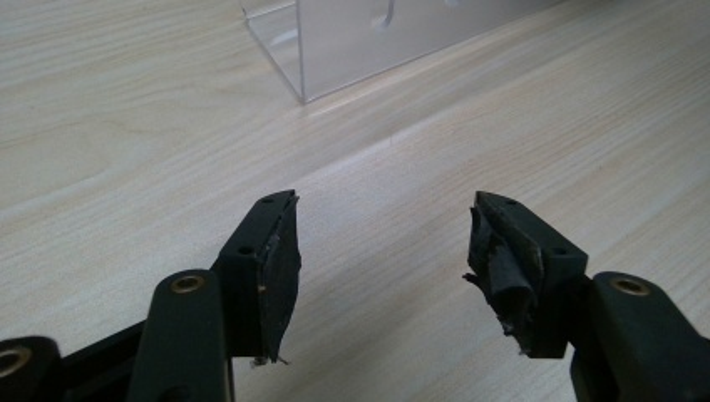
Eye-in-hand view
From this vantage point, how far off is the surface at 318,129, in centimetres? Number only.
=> 16.0
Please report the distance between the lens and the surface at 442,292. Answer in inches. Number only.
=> 5.1
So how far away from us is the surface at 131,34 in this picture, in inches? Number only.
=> 7.0
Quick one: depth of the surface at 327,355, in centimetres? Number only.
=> 11.8
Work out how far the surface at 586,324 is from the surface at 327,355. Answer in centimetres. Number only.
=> 7.8
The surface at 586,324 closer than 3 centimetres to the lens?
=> nope
